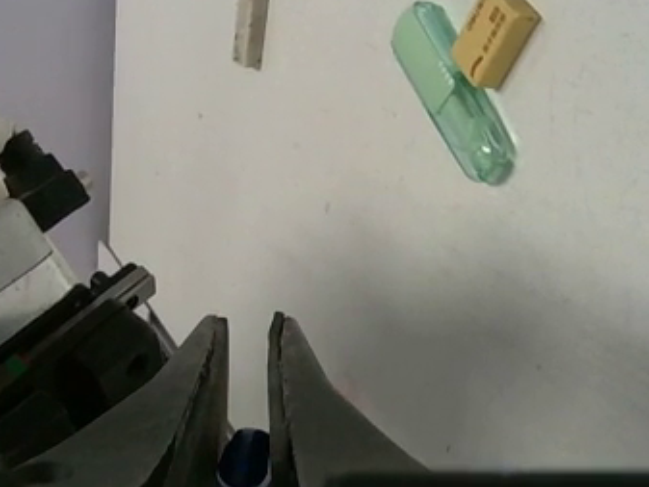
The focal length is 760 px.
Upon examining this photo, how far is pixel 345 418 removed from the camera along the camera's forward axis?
94mm

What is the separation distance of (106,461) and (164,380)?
30mm

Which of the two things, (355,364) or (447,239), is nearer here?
(447,239)

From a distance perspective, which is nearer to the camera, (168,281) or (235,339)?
(235,339)

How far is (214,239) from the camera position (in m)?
0.559

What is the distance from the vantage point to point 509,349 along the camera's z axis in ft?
0.980

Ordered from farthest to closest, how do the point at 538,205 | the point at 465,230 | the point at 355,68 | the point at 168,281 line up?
the point at 168,281, the point at 355,68, the point at 465,230, the point at 538,205

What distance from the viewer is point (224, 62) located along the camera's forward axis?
1.712ft

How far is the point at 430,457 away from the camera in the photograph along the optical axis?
34.8 cm

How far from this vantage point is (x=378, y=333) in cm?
37.8

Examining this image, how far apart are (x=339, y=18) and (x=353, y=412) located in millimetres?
323

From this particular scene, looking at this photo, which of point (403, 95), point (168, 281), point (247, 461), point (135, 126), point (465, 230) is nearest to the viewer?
point (247, 461)

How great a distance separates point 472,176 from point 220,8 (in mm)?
295

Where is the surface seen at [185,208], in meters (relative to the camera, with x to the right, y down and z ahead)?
(-0.113, -0.028, 0.610)

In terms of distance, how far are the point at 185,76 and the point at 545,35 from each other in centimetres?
37.2

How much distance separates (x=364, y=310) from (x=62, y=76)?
0.540 m

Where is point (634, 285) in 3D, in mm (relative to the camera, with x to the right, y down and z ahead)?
(99, 14, 247)

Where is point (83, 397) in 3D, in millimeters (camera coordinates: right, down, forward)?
(-66, 42, 204)

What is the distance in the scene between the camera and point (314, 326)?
17.16 inches

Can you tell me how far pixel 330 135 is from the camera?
40.7 cm

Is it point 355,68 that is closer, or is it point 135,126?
point 355,68

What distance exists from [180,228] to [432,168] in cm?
33.9

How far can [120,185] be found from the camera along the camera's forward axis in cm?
78.4
